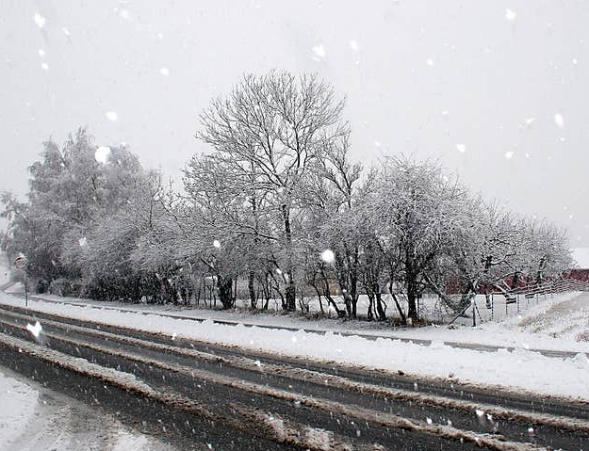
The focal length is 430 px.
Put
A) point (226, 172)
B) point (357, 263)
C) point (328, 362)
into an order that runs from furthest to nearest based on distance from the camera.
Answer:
1. point (226, 172)
2. point (357, 263)
3. point (328, 362)

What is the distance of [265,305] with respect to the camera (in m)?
23.9

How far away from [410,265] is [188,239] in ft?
35.8

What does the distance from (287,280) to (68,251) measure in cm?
2057

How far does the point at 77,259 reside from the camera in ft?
110

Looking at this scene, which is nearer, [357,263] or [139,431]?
[139,431]

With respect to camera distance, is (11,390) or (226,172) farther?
(226,172)

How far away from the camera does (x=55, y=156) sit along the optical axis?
1615 inches

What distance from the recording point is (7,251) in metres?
39.7

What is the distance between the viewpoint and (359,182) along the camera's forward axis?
20.7 meters

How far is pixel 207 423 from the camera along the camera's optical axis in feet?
18.7

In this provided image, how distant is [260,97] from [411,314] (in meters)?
12.9

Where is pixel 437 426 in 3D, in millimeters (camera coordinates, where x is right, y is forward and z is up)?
(1867, 5521, -2617)

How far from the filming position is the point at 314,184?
67.5 feet

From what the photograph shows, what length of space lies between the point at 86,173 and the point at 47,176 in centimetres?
480

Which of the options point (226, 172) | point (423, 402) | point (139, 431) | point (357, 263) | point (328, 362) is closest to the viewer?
point (139, 431)

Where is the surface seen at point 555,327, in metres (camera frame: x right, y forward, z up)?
(10.17, 16.76, -3.97)

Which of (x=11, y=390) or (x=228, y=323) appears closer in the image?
(x=11, y=390)

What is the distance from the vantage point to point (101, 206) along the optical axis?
37.7 m

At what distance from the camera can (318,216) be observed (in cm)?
2013

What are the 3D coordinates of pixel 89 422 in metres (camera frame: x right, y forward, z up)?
(-2.84, 5.82, -2.72)

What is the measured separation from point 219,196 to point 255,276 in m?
4.93

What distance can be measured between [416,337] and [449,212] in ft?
15.7
